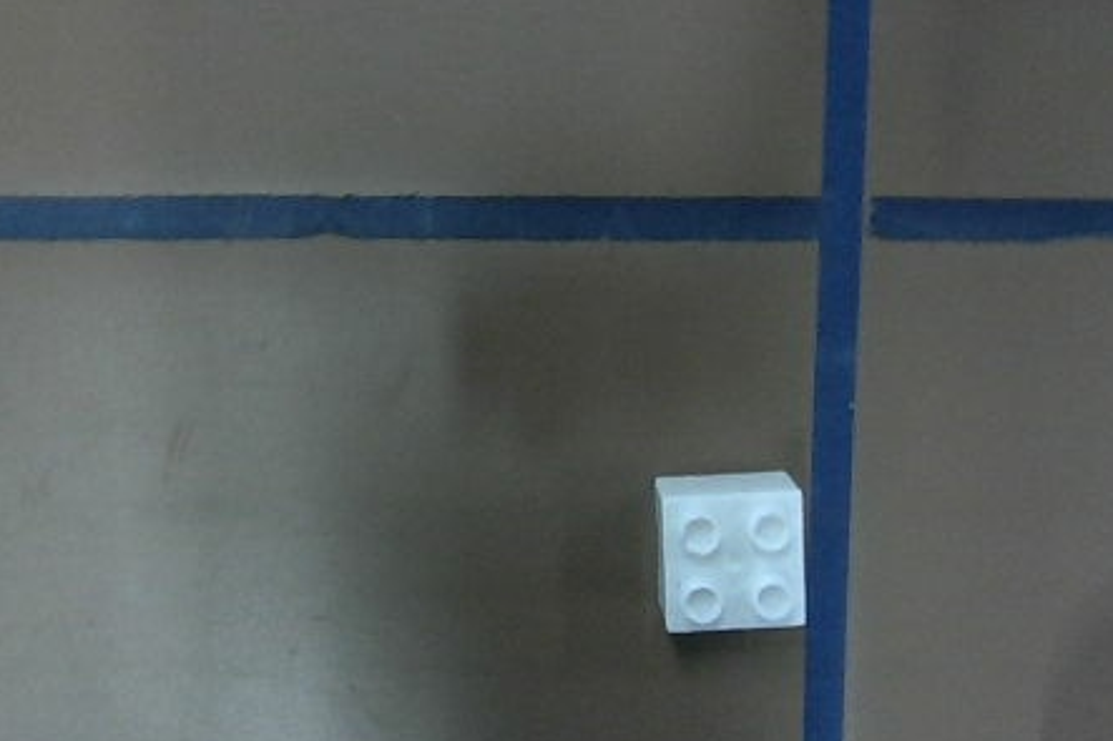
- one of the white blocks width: 0.03m
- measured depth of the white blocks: 0.24m
